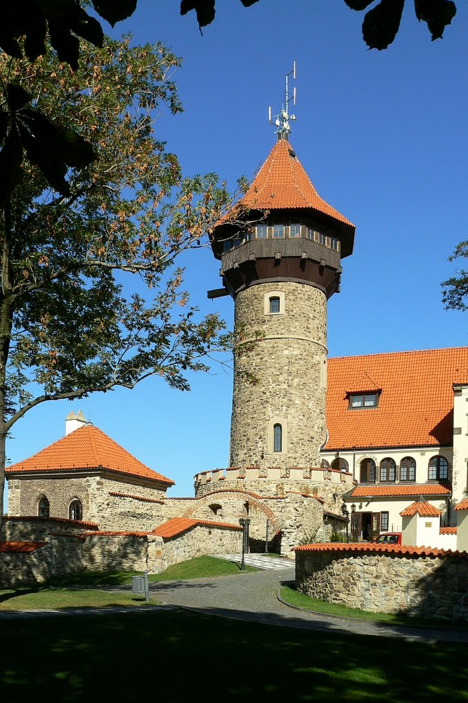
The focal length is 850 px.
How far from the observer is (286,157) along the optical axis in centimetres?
4238

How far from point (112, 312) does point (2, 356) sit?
9.17 ft

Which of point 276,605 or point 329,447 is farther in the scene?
point 329,447

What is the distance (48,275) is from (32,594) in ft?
25.4

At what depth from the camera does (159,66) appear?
19.3 m

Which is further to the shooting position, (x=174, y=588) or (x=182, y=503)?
(x=182, y=503)

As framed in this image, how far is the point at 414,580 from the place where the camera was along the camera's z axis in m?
18.5

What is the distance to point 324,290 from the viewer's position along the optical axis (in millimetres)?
39625

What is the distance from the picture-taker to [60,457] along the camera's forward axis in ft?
112

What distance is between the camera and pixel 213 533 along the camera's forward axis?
1183 inches

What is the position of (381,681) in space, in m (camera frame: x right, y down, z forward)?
(1.80, 4.03, 10.42)

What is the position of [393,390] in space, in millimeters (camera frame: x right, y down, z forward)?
(7917, 1958, 42281)

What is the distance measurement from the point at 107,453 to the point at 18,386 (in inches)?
630

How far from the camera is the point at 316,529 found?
110ft

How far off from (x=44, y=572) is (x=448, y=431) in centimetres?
2057

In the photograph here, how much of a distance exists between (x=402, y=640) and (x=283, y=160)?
31.5 m

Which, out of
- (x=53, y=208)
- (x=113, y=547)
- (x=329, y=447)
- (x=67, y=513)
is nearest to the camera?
(x=53, y=208)

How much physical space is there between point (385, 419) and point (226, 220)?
23.8 meters

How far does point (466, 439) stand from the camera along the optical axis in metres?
36.1

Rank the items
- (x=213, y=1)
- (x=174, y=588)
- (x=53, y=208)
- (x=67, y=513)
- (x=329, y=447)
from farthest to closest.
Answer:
1. (x=329, y=447)
2. (x=67, y=513)
3. (x=174, y=588)
4. (x=53, y=208)
5. (x=213, y=1)

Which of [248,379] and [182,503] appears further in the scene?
[182,503]

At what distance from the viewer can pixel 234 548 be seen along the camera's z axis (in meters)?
31.1

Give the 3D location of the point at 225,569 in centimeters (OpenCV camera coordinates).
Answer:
(-27, 681, 2664)
